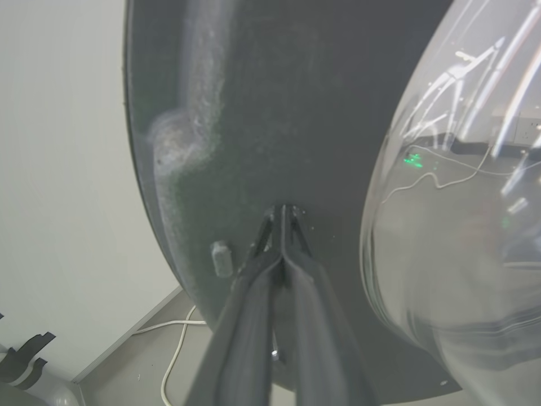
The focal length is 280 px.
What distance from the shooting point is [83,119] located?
0.54 meters

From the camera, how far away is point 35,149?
514mm

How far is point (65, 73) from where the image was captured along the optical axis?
1.626 feet

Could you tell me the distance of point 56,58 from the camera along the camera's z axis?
1.570ft

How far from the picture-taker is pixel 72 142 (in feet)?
1.78
